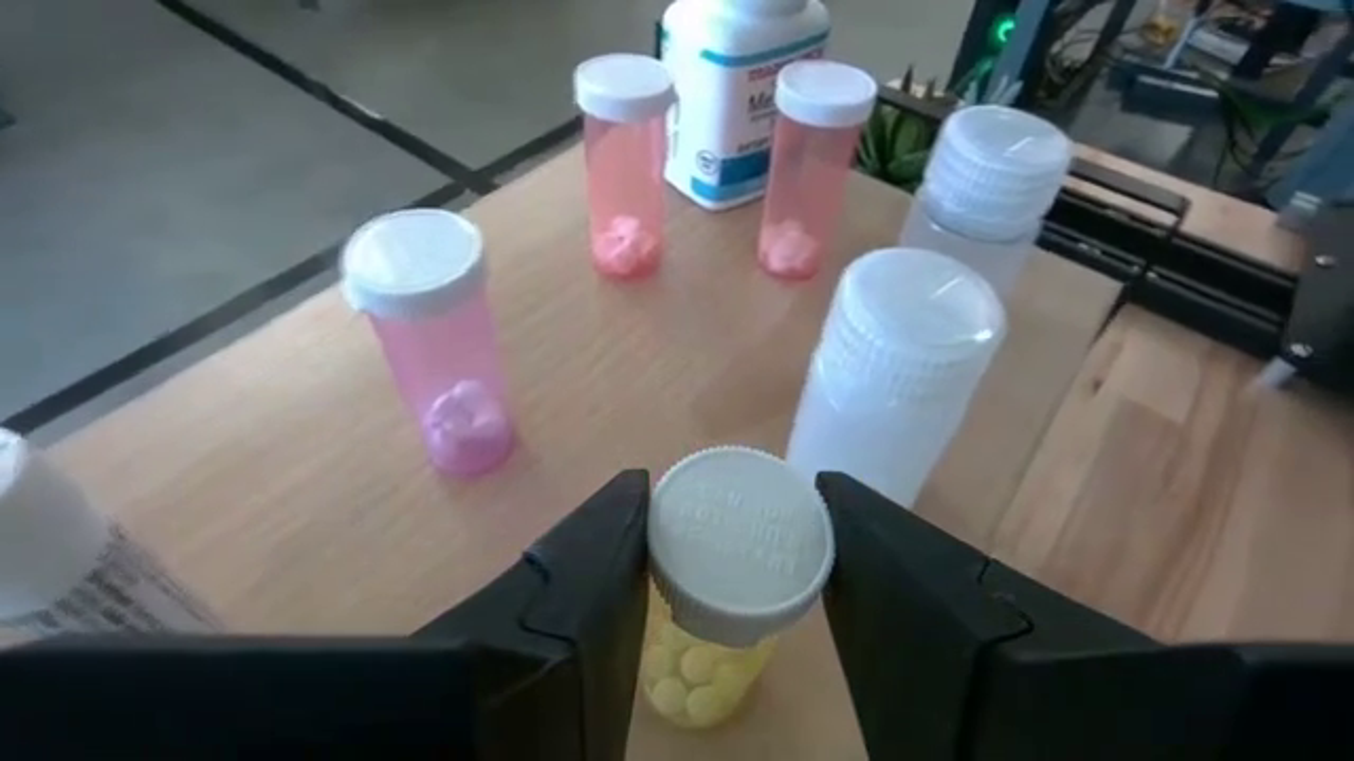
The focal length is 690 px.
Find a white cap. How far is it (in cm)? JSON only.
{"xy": [741, 527], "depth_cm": 9.7}
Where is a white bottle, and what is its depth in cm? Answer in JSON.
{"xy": [999, 161], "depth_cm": 16.9}
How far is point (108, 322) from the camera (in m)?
1.561
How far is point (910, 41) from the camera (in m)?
2.730
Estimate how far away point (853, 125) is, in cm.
18.8
